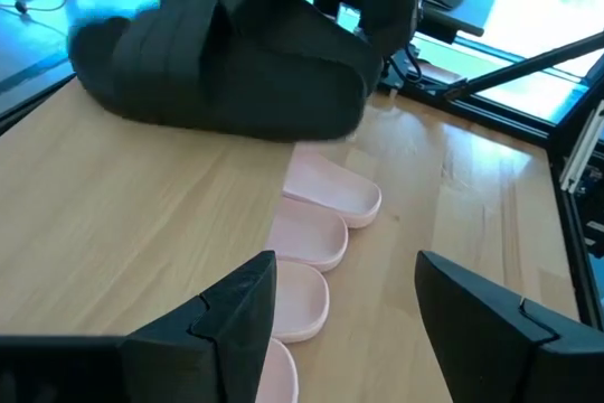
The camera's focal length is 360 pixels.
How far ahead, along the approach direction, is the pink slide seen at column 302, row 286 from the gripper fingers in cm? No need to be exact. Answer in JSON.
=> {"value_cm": 21}
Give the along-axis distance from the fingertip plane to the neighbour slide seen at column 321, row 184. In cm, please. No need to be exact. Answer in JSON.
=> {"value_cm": 35}
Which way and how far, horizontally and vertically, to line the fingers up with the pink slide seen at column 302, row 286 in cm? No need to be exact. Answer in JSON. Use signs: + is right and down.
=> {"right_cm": -1, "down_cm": 14}
